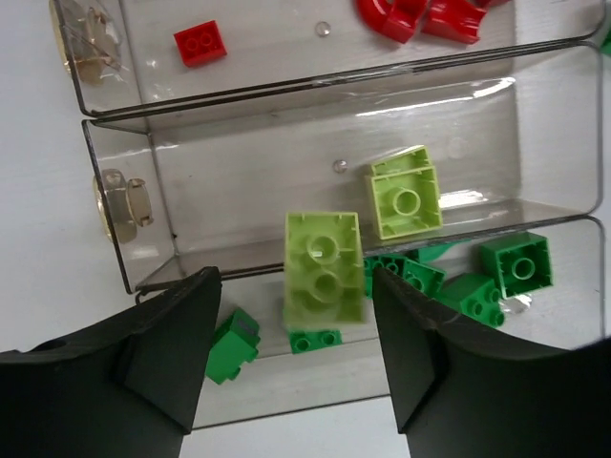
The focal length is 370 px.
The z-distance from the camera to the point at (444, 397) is 6.2 centimetres.
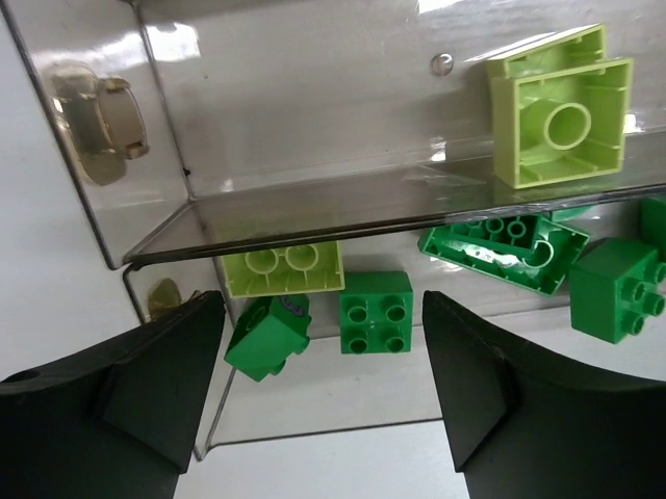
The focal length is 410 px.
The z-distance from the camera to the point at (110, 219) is 14.7 centimetres.
